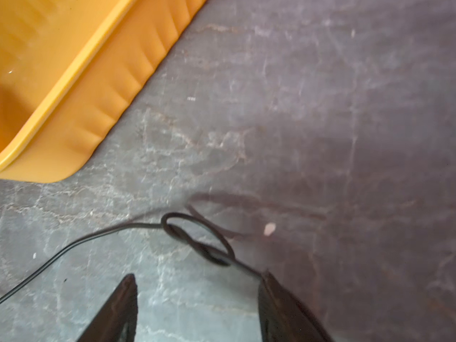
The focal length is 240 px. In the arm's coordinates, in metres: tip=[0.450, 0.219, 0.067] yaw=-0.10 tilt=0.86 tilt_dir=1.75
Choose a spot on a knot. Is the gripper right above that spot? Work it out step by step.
Knot: pixel (196, 244)
Spot straight below the gripper: (219, 274)
Gap right in the image ≈ -0.014 m
Gap up in the image ≈ 0.016 m
Image right, in the arm's axes = (cos(yaw), sin(yaw)) = (cos(-0.10), sin(-0.10)) = (0.995, -0.100)
Image up, in the arm's axes = (-sin(yaw), cos(yaw)) = (0.100, 0.995)
Move = gap right × image right + gap up × image up = -0.014 × (0.995, -0.100) + 0.016 × (0.100, 0.995) = (-0.012, 0.017) m
New position = tip + move = (0.450, 0.219) + (-0.012, 0.017) = (0.438, 0.236) m
Length of the move = √((-0.012)² + 0.017²) = 0.021 m
Lined up (within 0.02 m)? 0.021 ≥ 0.02, so no
